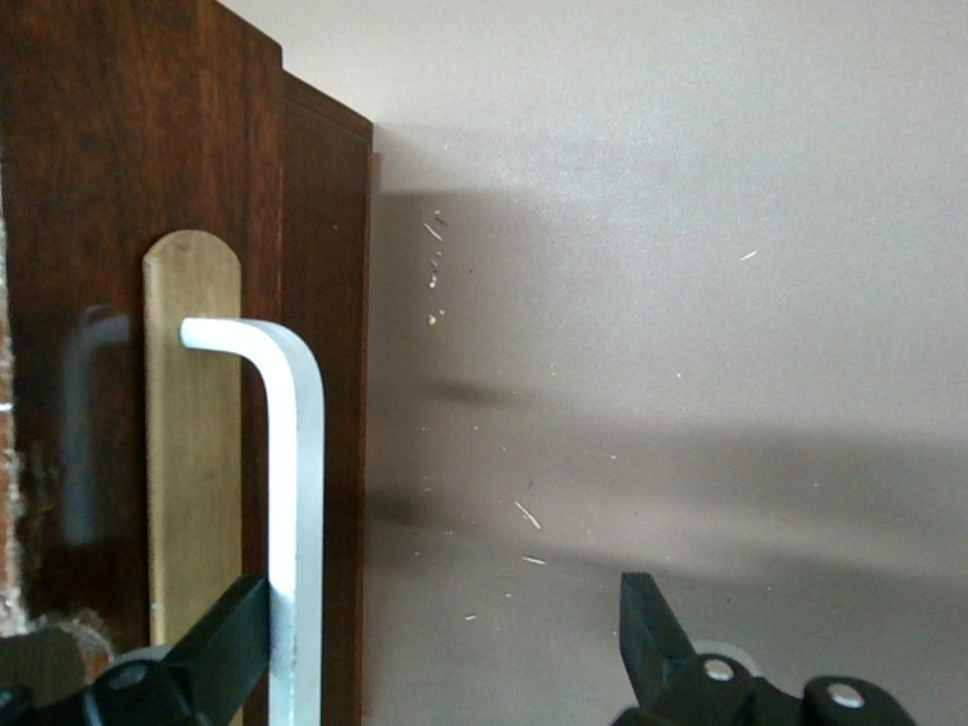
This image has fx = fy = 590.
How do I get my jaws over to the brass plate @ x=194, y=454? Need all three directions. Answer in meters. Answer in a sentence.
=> The three-part move needed to put the fingertips on the brass plate @ x=194, y=454 is 0.070 m to the left, 0.039 m up and 0.002 m back.
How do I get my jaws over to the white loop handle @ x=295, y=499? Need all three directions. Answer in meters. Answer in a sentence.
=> The three-part move needed to put the fingertips on the white loop handle @ x=295, y=499 is 0.034 m to the left, 0.035 m up and 0.027 m back.
